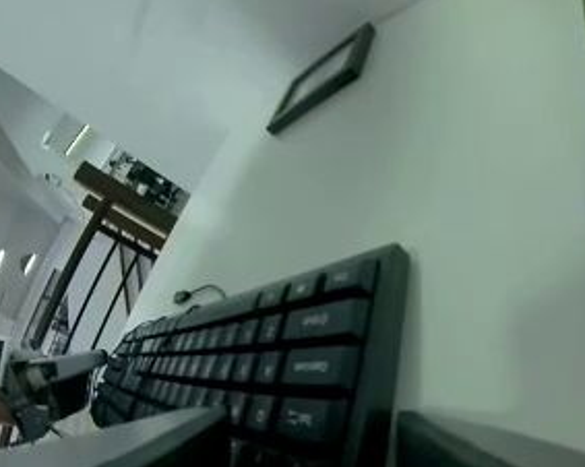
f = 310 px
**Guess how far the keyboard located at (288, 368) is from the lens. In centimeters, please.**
10.8 centimeters

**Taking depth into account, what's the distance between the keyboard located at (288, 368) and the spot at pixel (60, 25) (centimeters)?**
90.3 centimeters

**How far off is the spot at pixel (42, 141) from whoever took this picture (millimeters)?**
3912 millimeters

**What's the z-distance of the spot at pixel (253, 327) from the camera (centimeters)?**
13.2 centimeters

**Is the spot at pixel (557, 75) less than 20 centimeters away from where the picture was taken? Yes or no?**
Yes

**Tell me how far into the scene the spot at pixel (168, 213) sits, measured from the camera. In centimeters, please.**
234.8 centimeters

